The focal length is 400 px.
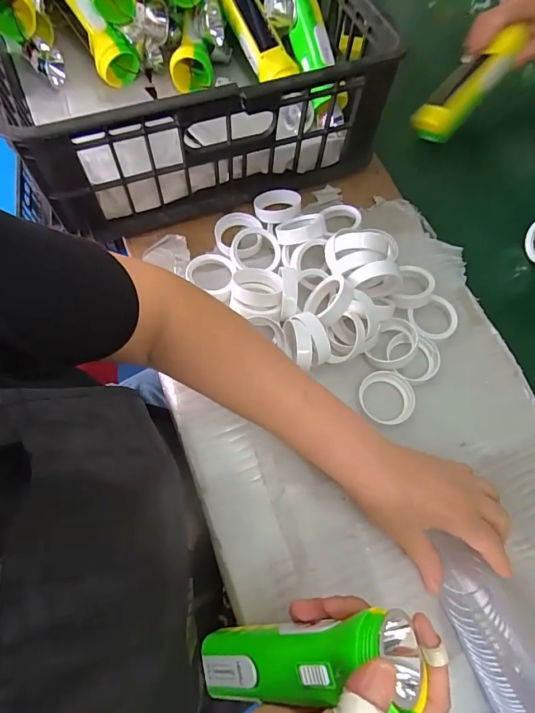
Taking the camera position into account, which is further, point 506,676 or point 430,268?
point 430,268

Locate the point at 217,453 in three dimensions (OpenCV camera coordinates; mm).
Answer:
(-45, 88, 361)

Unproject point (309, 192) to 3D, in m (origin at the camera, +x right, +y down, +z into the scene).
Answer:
(0.051, -0.193, 0.485)

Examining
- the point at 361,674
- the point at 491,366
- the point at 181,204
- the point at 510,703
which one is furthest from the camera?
the point at 181,204

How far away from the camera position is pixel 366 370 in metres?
0.388

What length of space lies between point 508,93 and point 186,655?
2.694 feet

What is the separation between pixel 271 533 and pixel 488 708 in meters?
0.204

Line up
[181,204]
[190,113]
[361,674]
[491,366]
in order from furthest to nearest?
[181,204] → [491,366] → [190,113] → [361,674]

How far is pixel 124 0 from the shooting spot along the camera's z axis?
44.5cm

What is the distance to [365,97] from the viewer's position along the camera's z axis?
40.3 centimetres

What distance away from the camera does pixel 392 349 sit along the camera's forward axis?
16.09 inches

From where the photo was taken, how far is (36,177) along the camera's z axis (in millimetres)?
360

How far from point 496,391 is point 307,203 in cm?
29.1

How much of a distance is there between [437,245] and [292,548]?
351 mm

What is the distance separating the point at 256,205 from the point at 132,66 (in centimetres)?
23.4

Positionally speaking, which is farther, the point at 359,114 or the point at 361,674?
the point at 359,114

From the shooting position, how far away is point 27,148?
330 mm

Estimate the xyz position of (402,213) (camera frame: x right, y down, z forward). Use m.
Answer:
(0.155, -0.163, 0.469)

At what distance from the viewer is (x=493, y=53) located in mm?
461

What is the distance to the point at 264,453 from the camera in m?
0.362

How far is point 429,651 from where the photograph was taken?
0.219 metres

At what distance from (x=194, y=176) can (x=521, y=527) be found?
454 mm
